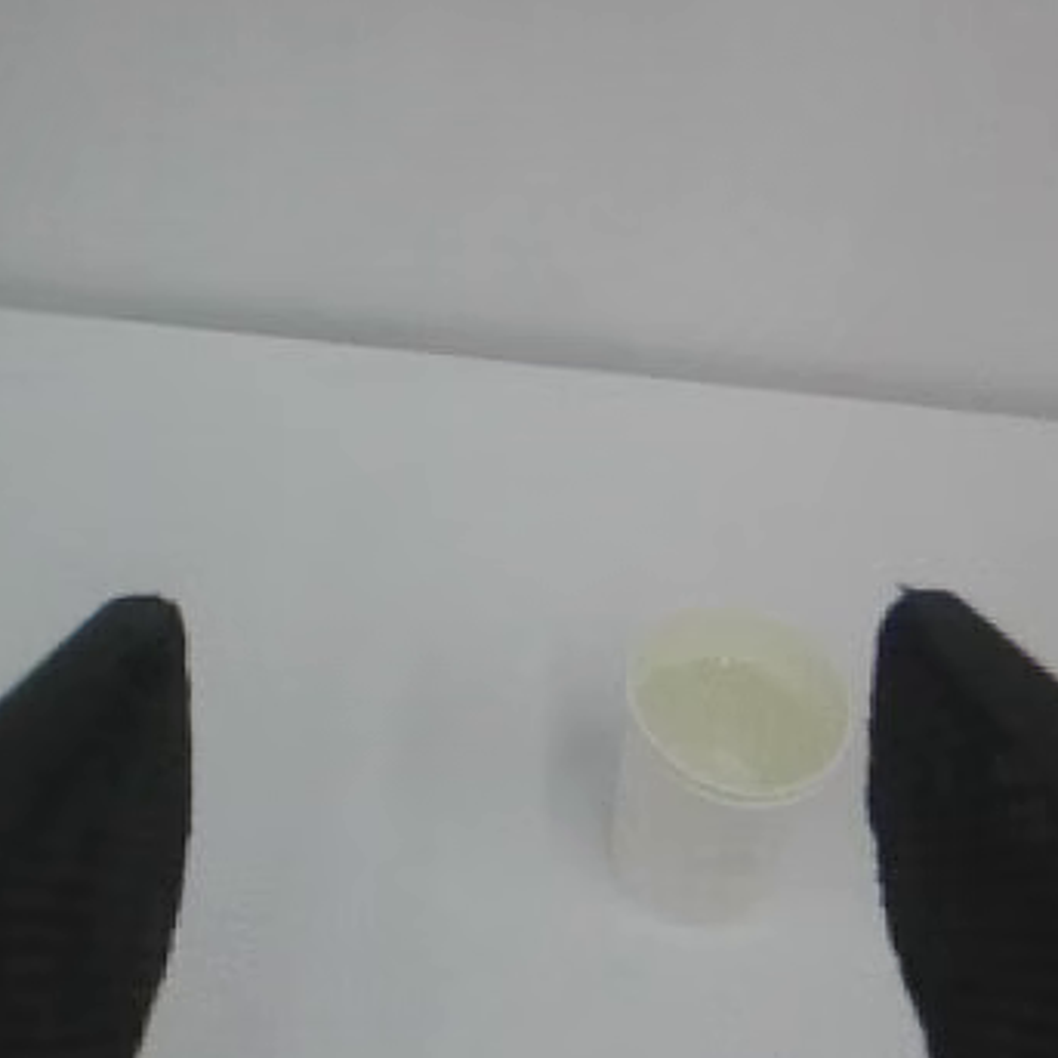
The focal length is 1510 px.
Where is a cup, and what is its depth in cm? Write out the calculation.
Location: (738, 707)
Opposite edges: (716, 920), (747, 614)
Span in pixels = sqrt((747 - 716)^2 + (920 - 614)^2) = 308 px
Actual span ≈ 9.9 cm
Distance from the camera = focal length * actual span / span in pixels = 1510 * 9.9 / 308 = 48.5 cm
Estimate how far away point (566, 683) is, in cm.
57.5
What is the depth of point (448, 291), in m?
0.717
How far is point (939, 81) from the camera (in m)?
0.635
